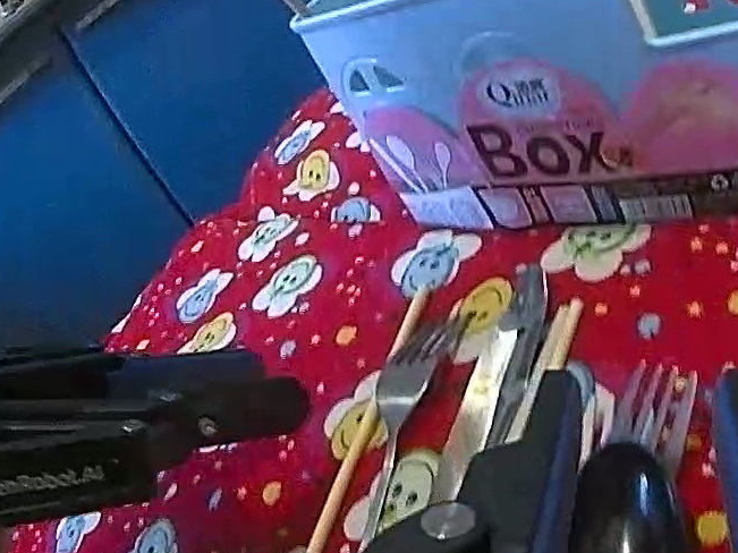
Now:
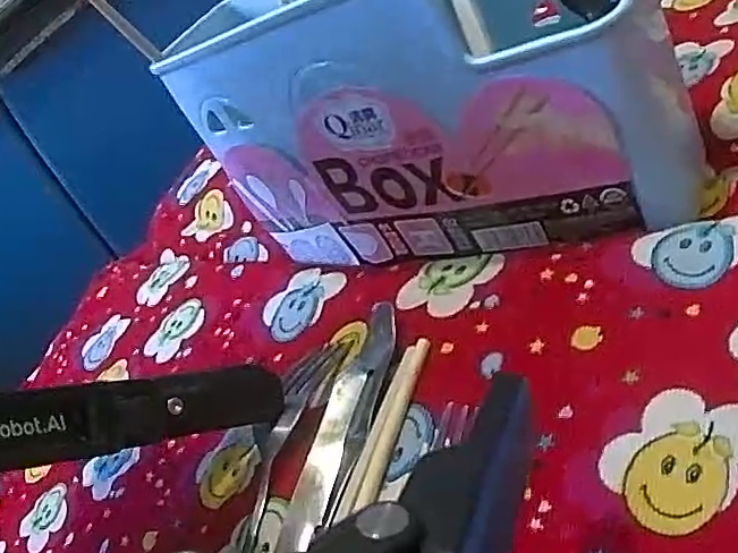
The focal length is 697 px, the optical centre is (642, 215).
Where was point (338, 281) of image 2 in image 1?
[472, 243]
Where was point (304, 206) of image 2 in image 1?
[446, 169]
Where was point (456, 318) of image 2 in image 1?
[607, 282]
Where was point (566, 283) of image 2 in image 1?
[717, 253]
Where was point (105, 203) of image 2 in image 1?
[172, 162]
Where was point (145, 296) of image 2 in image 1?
[248, 252]
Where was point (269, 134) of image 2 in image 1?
[421, 97]
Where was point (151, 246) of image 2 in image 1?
[248, 203]
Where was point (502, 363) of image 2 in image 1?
[660, 324]
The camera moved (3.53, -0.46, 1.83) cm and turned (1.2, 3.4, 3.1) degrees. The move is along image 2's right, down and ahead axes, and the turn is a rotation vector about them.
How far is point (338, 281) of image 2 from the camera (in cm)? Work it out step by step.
Match in image 1: (472, 243)
Lens distortion: too large to triangulate
Estimated depth ≈ 25.5 cm
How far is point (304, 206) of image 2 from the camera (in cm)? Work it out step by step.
Match in image 1: (446, 169)
Lens distortion: too large to triangulate
Estimated depth ≈ 24.4 cm
